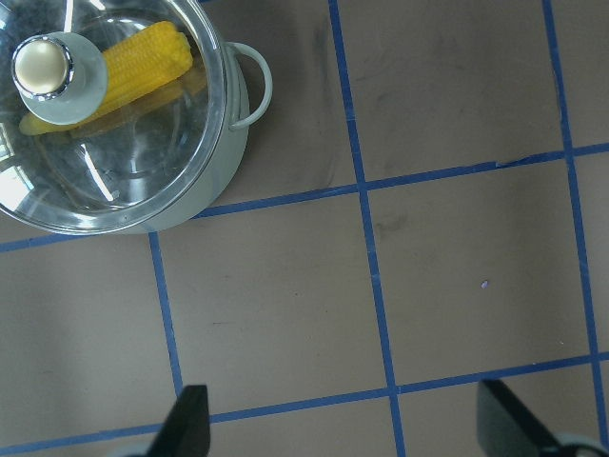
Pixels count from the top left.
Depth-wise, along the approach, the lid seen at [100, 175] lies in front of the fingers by 29 cm.
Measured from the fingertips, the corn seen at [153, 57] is 36 cm away.
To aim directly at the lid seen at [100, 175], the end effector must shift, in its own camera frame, up.
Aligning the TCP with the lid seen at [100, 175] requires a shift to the left.
